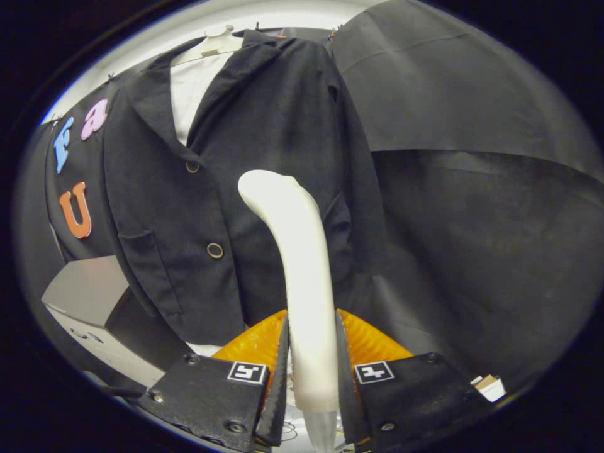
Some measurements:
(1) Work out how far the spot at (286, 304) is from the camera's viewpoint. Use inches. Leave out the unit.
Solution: 10.8
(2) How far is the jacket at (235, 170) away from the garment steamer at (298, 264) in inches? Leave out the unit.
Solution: 6.5
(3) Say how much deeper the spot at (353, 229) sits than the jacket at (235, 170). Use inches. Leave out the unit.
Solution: 2.5
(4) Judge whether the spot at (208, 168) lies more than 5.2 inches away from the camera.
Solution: yes
